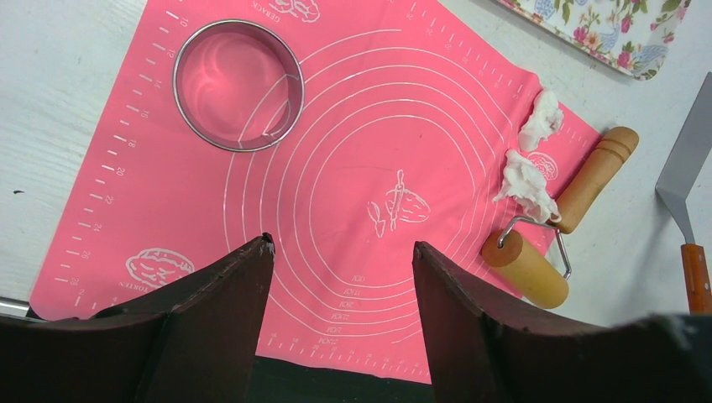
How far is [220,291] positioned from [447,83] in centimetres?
24.5

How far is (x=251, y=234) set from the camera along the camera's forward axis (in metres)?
0.260

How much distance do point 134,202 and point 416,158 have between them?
200mm

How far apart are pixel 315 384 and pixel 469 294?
27.6cm

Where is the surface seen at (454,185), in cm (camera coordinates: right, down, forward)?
(8.6, -1.7, 31.0)

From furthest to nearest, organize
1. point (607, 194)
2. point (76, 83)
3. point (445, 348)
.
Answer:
point (607, 194) → point (76, 83) → point (445, 348)

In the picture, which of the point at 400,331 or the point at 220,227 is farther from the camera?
the point at 400,331

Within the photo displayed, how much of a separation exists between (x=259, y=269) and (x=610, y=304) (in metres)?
0.493

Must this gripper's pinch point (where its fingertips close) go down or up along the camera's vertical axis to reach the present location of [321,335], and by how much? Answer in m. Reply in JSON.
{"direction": "down", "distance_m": 0.092}

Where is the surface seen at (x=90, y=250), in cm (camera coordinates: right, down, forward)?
(-16.5, 2.8, 22.5)

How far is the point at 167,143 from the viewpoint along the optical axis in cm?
22.3

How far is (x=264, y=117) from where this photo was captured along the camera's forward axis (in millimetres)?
240

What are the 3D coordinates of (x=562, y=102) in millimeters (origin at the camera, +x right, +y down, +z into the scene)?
(190, -95, 329)

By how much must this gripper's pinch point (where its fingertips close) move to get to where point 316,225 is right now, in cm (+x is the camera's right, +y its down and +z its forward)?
(-2.3, -0.2, 12.6)

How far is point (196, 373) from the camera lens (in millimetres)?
80

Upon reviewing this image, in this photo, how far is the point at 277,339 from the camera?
29.2 cm

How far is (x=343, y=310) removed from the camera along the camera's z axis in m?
0.307

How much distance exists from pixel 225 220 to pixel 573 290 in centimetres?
39.0

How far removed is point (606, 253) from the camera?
16.48 inches

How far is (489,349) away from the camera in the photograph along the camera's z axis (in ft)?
0.213

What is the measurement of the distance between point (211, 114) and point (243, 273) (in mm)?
150

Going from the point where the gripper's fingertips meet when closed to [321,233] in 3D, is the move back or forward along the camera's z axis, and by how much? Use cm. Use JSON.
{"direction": "forward", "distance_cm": 13.0}

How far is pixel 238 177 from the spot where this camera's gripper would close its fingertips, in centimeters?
12.5

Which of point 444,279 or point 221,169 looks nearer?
point 444,279

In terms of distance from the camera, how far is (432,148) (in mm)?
292

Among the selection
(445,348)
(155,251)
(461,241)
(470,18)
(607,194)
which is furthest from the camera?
(607,194)

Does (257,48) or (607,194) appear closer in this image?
(257,48)
